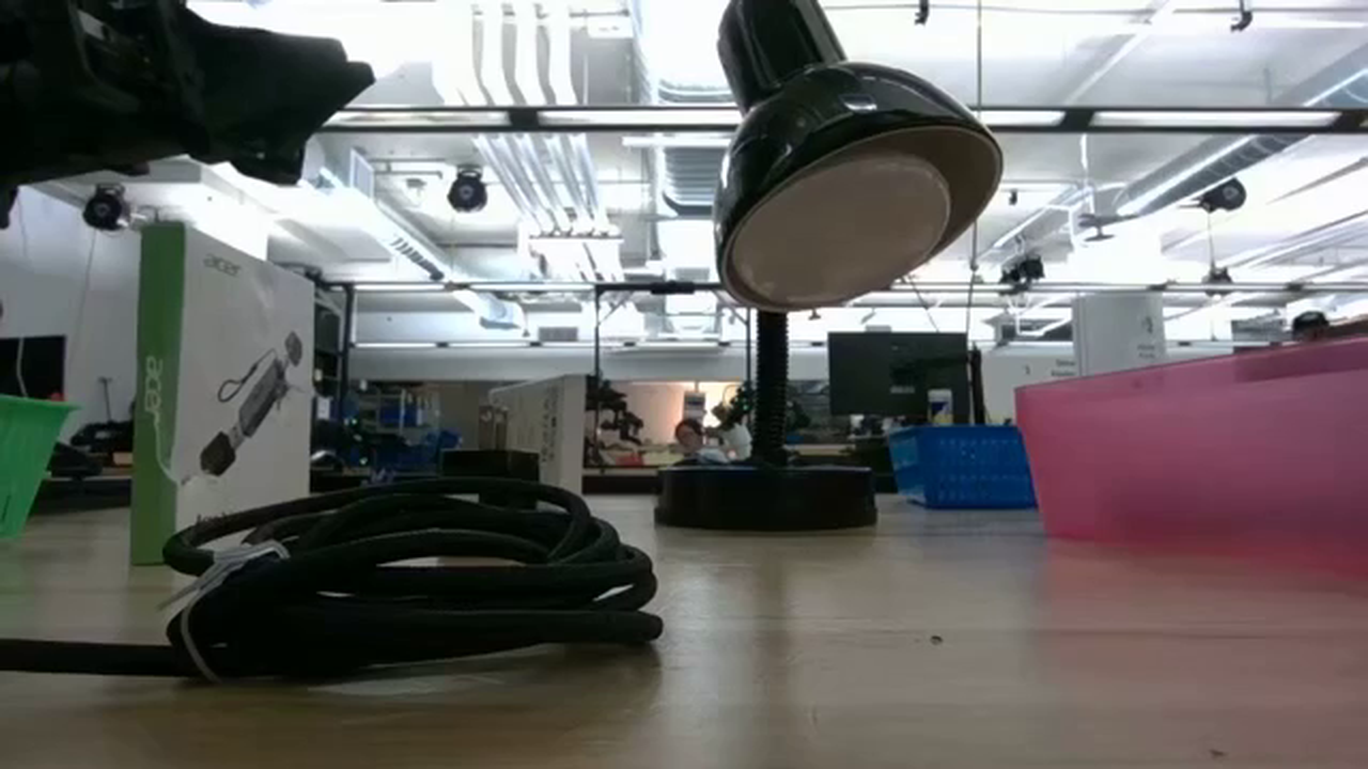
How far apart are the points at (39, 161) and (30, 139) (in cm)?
1.3
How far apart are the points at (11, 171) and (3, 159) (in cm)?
1.0
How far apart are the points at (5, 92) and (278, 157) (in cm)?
11.6
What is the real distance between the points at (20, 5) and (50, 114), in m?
0.085
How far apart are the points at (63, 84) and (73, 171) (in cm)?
12.1
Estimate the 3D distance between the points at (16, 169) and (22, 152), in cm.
1.5
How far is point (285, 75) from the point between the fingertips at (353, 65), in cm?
3.7
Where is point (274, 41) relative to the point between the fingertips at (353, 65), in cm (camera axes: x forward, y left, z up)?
-2.6, 2.6, -0.1
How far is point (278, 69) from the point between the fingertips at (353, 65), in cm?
3.8
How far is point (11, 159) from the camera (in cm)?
35.2
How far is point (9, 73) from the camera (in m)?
0.340
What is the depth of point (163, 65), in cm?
31.7
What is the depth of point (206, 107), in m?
0.332
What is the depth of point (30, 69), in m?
0.276
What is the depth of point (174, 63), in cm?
32.1
